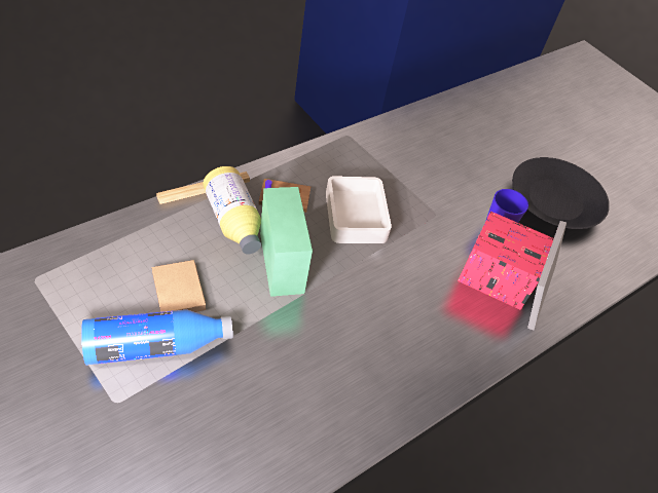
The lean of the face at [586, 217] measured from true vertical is 62°.
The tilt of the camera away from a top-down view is 40°.
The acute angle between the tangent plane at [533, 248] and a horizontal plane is 0°.
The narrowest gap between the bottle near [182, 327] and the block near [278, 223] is 82 mm.
